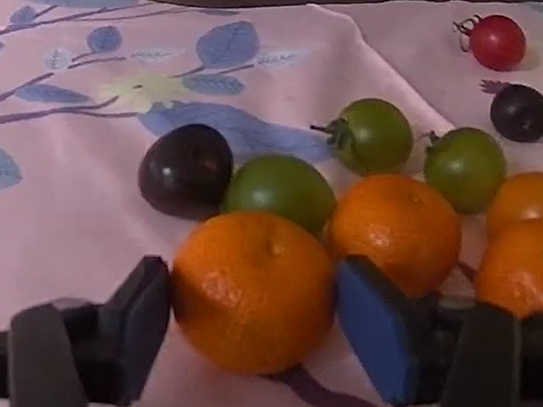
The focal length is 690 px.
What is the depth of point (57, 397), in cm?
7.7
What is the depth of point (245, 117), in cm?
25.4
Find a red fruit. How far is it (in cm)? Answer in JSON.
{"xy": [495, 39], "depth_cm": 31.8}
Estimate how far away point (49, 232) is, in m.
0.19
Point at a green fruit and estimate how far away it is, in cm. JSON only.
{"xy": [275, 184], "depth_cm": 18.8}
